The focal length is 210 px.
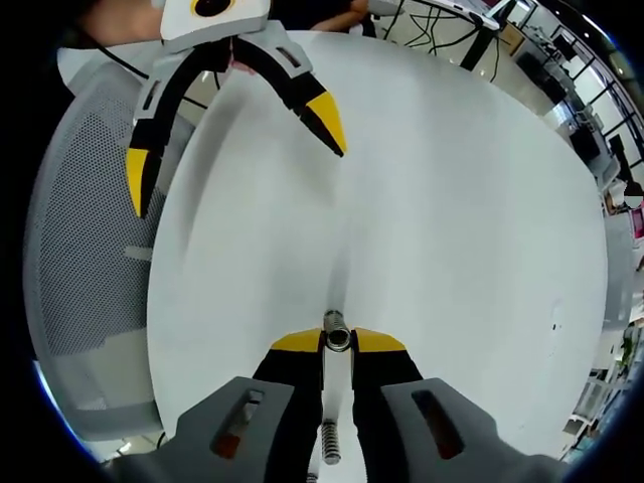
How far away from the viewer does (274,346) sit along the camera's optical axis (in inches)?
3.33

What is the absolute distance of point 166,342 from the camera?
0.509ft

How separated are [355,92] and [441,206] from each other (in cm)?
17.8

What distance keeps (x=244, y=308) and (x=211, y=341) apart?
0.168 feet

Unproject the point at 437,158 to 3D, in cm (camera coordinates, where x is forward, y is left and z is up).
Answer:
(21.3, -12.2, 9.2)

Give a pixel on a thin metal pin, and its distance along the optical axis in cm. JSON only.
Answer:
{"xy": [336, 332], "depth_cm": 12.0}

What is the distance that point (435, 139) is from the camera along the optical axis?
0.718 ft

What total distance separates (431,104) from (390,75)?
74mm

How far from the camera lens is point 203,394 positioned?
0.15 metres

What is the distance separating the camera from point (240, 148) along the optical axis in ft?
0.66

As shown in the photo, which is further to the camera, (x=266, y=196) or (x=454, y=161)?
(x=454, y=161)

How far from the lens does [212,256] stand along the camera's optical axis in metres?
0.18

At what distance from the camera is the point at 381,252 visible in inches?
7.38

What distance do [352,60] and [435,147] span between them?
19.0cm

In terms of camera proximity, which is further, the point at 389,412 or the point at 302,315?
the point at 302,315

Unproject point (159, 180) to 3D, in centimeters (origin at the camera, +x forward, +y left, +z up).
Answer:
(18.9, 20.7, 6.9)

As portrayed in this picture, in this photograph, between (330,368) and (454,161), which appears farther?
(454,161)

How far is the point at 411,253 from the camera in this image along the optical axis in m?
0.19
